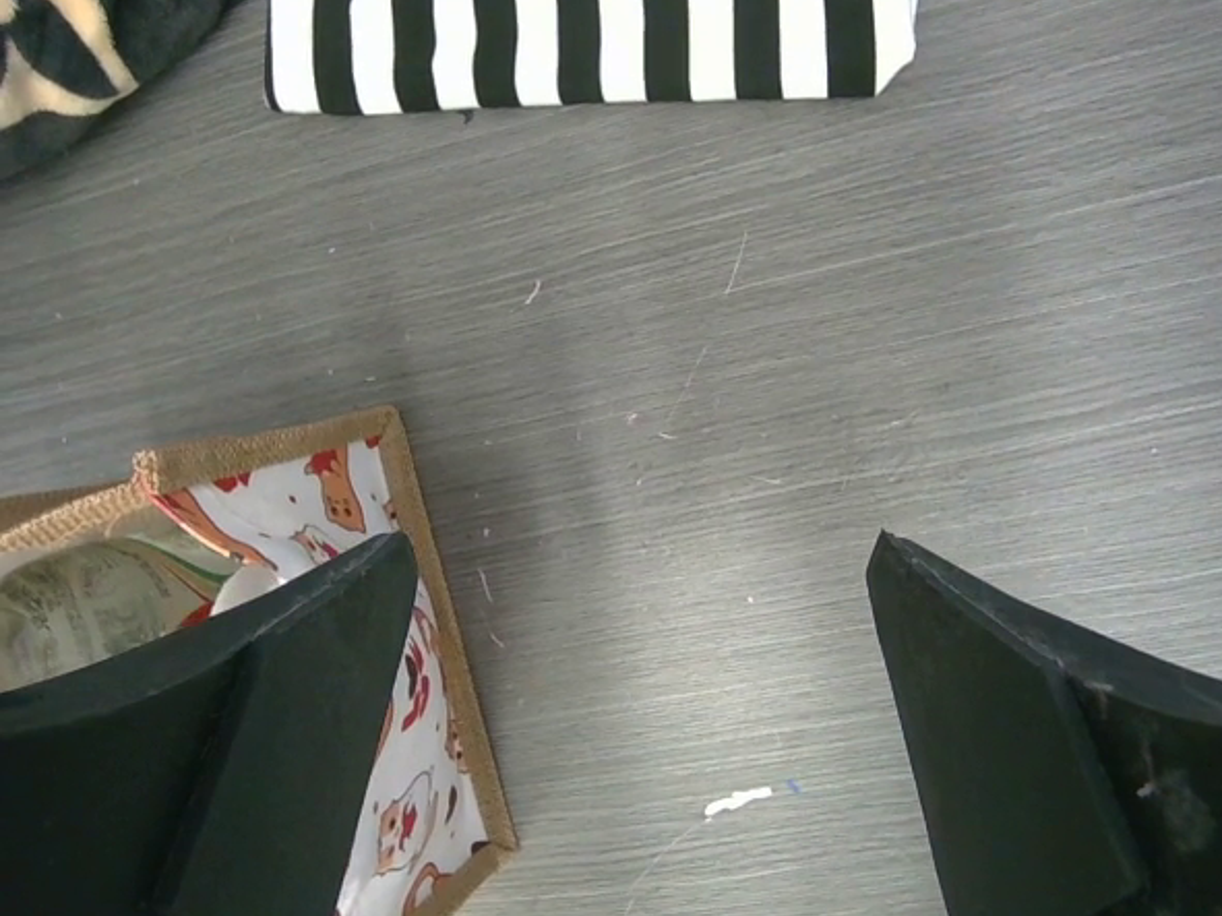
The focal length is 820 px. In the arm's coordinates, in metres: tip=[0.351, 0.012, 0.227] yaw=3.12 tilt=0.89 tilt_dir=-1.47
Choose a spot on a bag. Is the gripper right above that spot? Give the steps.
Bag: at (278, 501)
Where the gripper would land: (722, 498)
Gap right in the image ~ -0.144 m
Gap up in the image ~ 0.003 m
Image right, in the arm's axes = (cos(yaw), sin(yaw)) = (cos(3.12), sin(3.12)) = (-1.000, 0.022)
Image up, in the arm's axes = (-sin(yaw), cos(yaw)) = (-0.022, -1.000)
Move = gap right * image right + gap up * image up = -0.144 * (-1.000, 0.022) + 0.003 * (-0.022, -1.000) = (0.144, -0.006) m
Target = tip + move = (0.351, 0.012) + (0.144, -0.006) = (0.495, 0.006) m
Distance to move = sqrt(0.144**2 + (-0.006)**2) = 0.144 m
Lined up (within 0.02 m)? 0.144 >= 0.02, so no
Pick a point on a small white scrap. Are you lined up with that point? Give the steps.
Small white scrap: at (741, 797)
Where the gripper would land: (722, 498)
Gap right in the image ~ 0.007 m
Gap up in the image ~ -0.135 m
Image right, in the arm's axes = (cos(yaw), sin(yaw)) = (cos(3.12), sin(3.12)) = (-1.000, 0.022)
Image up, in the arm's axes = (-sin(yaw), cos(yaw)) = (-0.022, -1.000)
Move = gap right * image right + gap up * image up = 0.007 * (-1.000, 0.022) + (-0.135) * (-0.022, -1.000) = (-0.004, 0.135) m
Target = tip + move = (0.351, 0.012) + (-0.004, 0.135) = (0.347, 0.147) m
Distance to move = sqrt((-0.004)**2 + 0.135**2) = 0.135 m
Lined up (within 0.02 m)? 0.135 >= 0.02, so no
